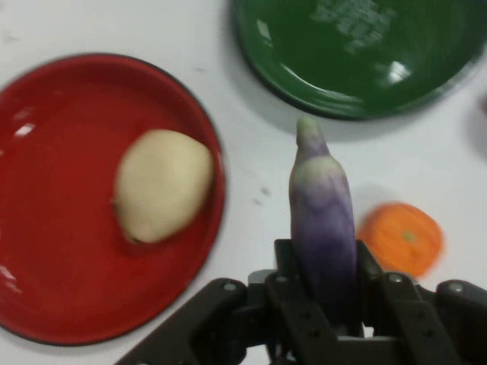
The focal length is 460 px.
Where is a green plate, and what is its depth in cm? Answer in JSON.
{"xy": [365, 61], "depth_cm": 40.5}
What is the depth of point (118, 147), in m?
0.414
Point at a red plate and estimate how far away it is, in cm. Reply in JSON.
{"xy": [46, 153], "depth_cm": 41.9}
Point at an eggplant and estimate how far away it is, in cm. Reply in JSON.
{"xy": [323, 220], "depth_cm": 14.5}
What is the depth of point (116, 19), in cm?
43.8
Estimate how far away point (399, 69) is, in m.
0.401
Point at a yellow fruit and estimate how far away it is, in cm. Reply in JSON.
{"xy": [161, 194], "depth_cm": 34.8}
